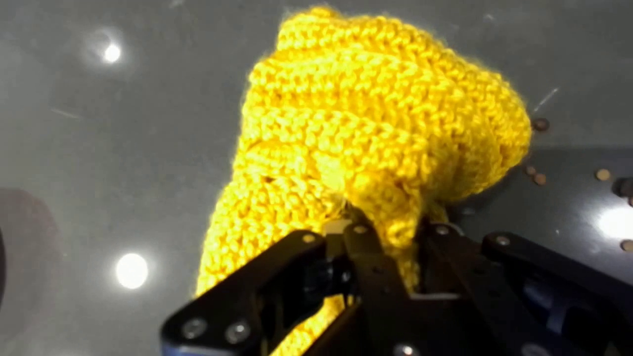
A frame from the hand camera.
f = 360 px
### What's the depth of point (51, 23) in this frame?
28.0 cm

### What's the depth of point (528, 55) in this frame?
19.9 cm

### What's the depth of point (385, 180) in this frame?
13.0 cm

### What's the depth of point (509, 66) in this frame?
20.1 cm

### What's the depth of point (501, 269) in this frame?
11.3 cm

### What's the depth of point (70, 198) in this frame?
26.4 cm

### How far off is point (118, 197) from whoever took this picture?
25.4 cm

